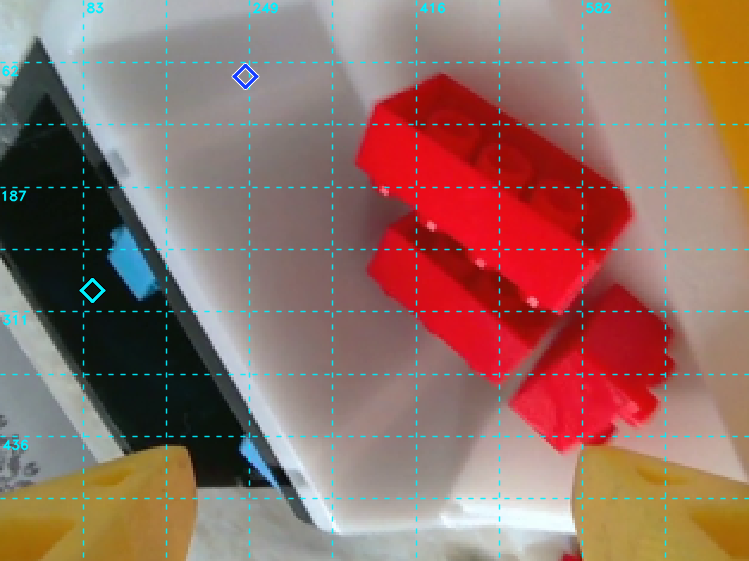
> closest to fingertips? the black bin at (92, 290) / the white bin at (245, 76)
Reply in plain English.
The white bin sits closer.
